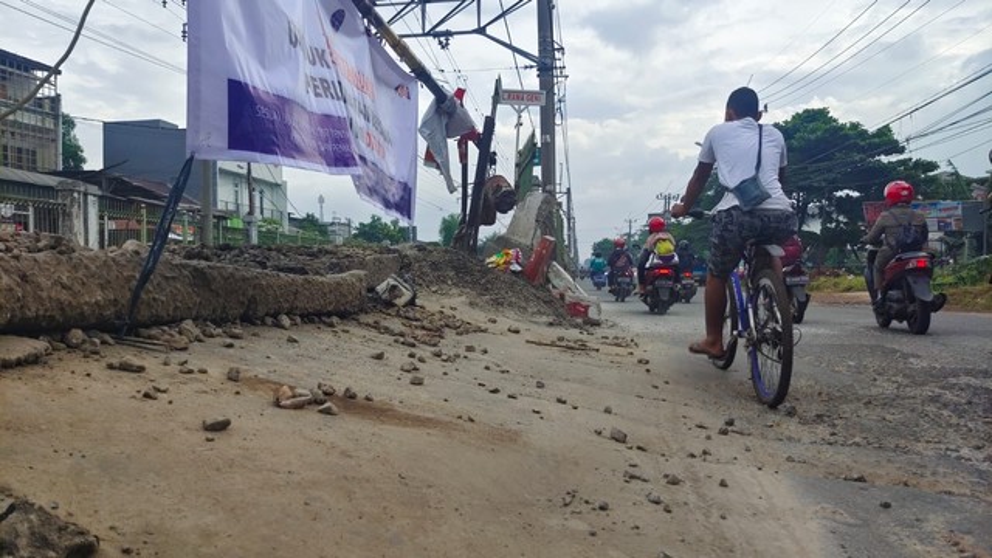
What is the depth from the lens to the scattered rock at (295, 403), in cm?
250.6
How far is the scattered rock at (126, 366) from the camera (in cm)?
245.5
